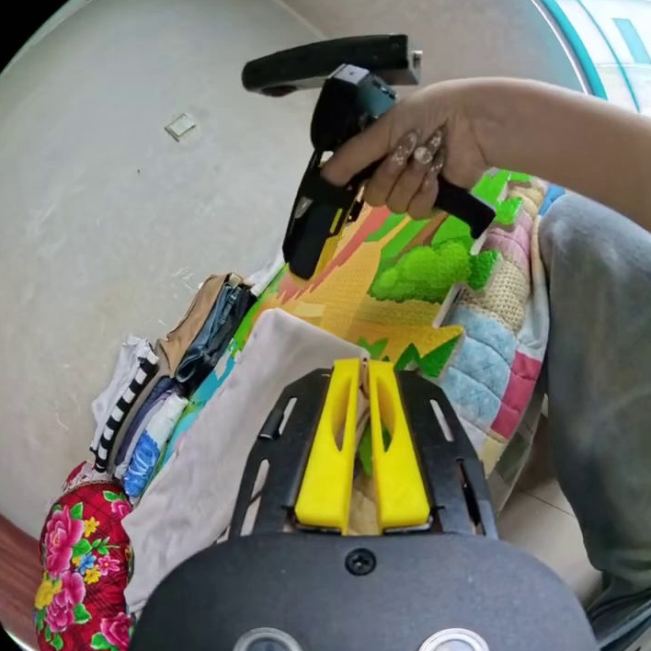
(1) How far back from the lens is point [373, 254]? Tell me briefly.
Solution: The z-distance from the camera to point [373, 254] is 344 mm.
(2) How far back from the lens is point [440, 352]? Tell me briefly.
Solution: The z-distance from the camera to point [440, 352] is 176 mm.
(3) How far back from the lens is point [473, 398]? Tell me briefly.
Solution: The z-distance from the camera to point [473, 398] is 173 mm.
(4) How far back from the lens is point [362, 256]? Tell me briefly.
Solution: The z-distance from the camera to point [362, 256] is 366 mm.
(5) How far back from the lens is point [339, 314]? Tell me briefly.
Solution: The z-distance from the camera to point [339, 314] is 317 mm.
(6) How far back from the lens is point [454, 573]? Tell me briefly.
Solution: The z-distance from the camera to point [454, 573] is 33 mm.
